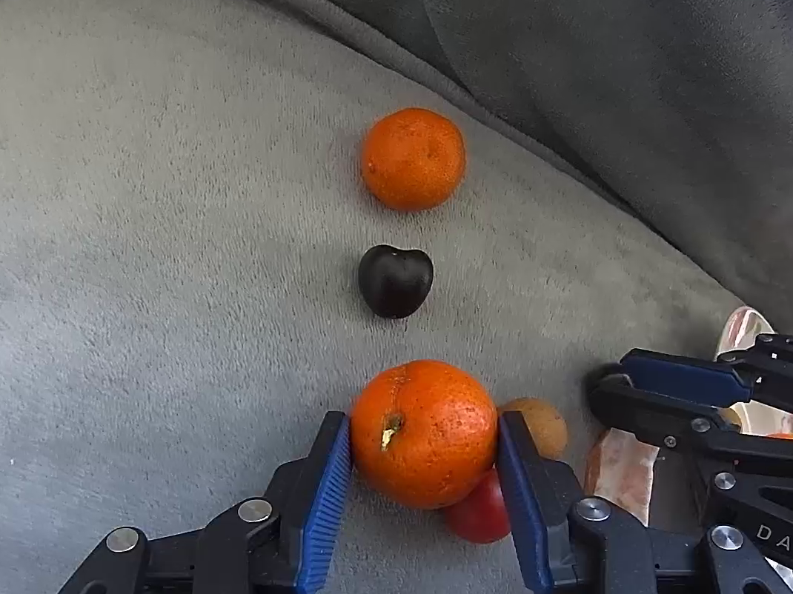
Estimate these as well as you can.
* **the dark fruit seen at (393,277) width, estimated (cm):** 2.4
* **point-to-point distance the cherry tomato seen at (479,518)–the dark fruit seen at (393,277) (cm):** 8.0
